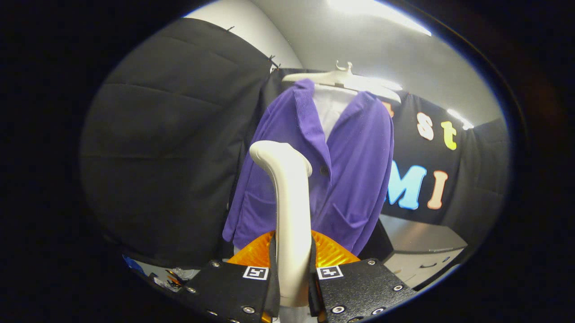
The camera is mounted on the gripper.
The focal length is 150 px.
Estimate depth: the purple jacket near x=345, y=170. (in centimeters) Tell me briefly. The camera is separated from the purple jacket near x=345, y=170 by 31.2 centimeters.
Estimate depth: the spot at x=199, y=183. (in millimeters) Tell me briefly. The spot at x=199, y=183 appears at a camera distance of 715 millimeters.
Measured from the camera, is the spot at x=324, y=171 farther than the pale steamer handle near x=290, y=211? yes
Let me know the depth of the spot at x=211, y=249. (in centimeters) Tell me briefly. The z-distance from the camera to the spot at x=211, y=249 is 76.6 centimeters.
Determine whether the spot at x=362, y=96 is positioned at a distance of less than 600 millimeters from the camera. yes
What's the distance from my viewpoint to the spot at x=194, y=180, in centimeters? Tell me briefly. The depth of the spot at x=194, y=180 is 69.6 centimeters.
